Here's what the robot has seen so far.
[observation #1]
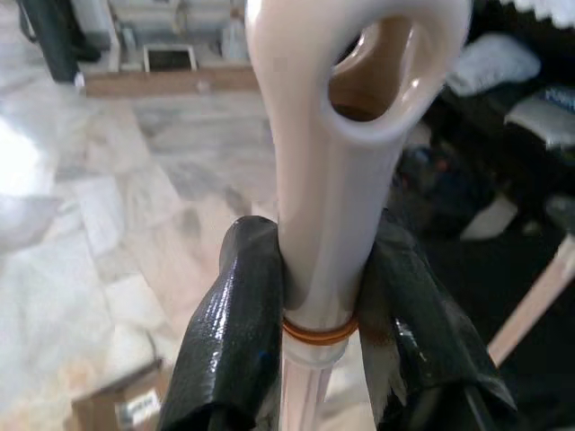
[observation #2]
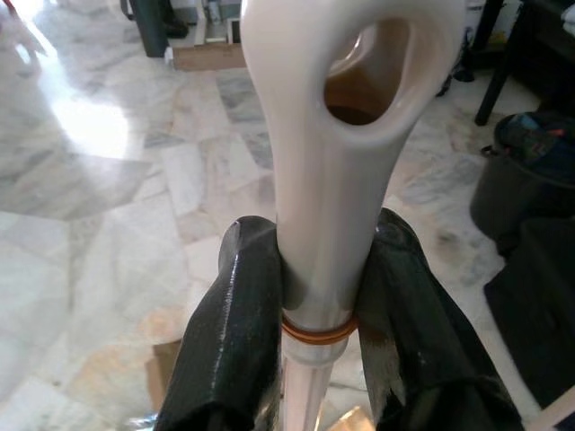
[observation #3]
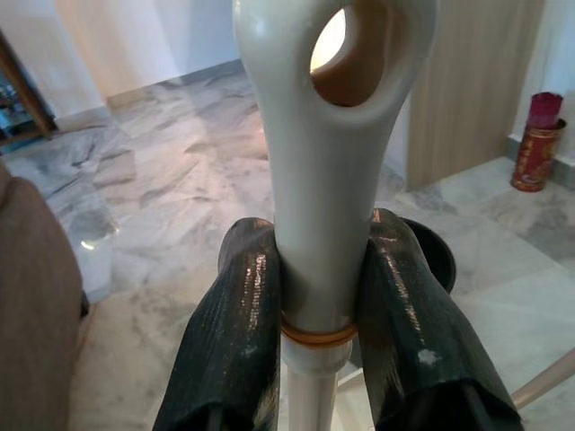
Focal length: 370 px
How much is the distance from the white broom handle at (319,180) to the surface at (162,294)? ~1.133 metres
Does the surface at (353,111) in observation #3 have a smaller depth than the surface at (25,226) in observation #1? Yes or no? Yes
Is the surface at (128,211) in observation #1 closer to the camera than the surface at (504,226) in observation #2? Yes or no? No
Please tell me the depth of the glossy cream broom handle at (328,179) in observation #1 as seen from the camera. ~0.062 metres
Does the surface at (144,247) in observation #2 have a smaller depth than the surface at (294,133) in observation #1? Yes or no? No
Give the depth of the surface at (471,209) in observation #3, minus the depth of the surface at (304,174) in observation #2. 1.127 metres
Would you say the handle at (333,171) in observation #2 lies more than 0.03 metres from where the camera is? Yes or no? Yes
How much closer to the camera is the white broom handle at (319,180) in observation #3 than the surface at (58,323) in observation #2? 0.820 metres
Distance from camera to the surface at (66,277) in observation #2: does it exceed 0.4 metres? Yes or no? Yes
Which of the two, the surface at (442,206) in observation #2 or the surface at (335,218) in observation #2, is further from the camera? The surface at (442,206) in observation #2
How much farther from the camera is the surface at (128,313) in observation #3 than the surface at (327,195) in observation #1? 0.994 metres
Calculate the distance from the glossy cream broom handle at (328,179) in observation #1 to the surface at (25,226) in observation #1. ~1.326 metres
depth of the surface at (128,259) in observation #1 ~1.057 metres
